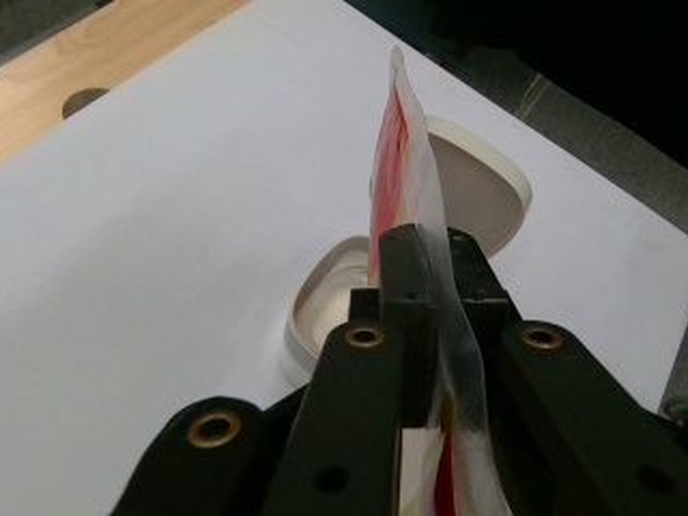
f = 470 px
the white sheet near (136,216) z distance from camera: 35.0 centimeters
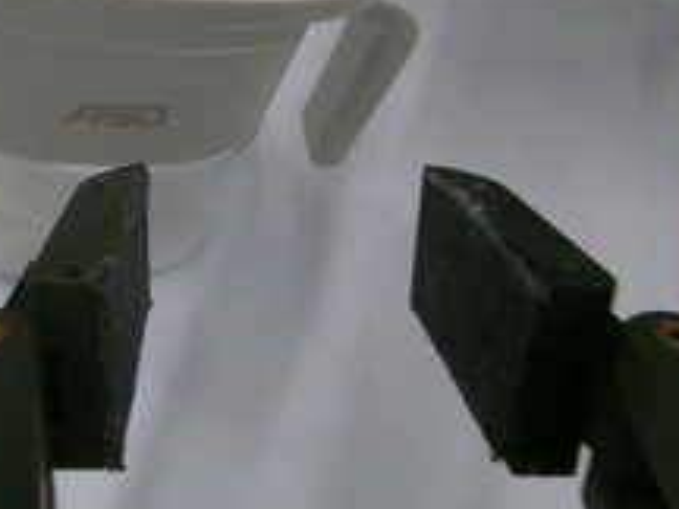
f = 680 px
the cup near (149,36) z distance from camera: 10.2 centimeters
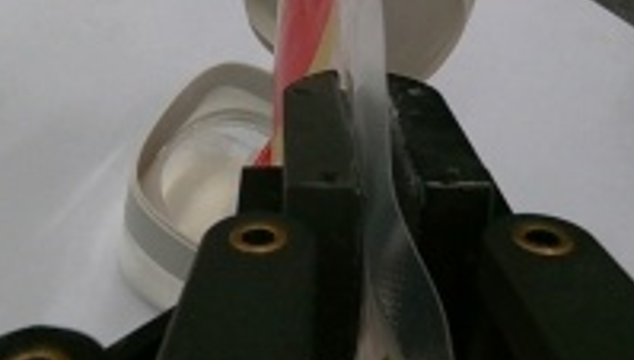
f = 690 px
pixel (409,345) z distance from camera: 8.4 centimeters
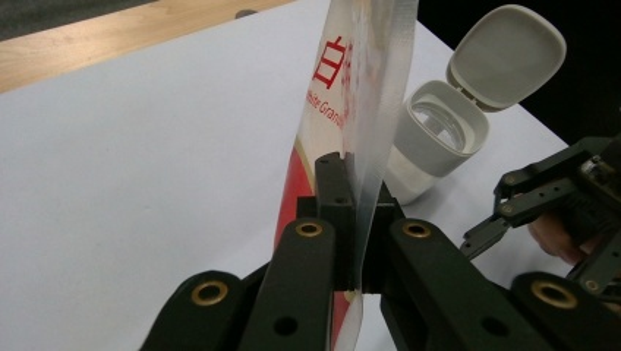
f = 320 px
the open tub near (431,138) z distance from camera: 25.4 centimeters
